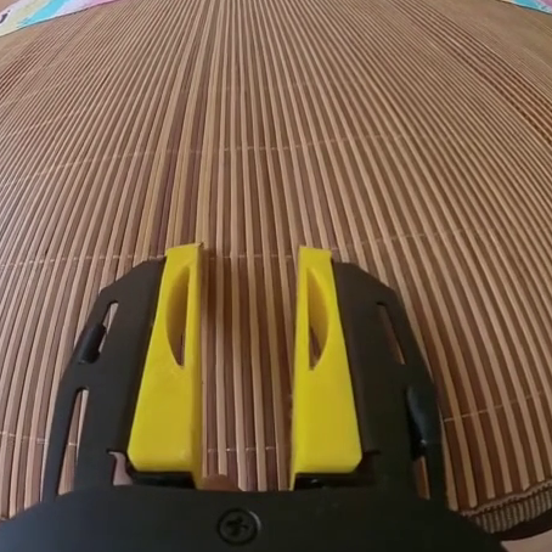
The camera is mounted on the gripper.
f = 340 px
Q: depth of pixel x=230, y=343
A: 17 cm
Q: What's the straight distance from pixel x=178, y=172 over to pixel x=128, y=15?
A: 54 cm
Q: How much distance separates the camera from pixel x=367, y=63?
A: 34 cm
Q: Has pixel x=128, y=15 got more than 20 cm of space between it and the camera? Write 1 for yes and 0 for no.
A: 1
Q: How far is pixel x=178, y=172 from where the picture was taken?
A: 24 cm
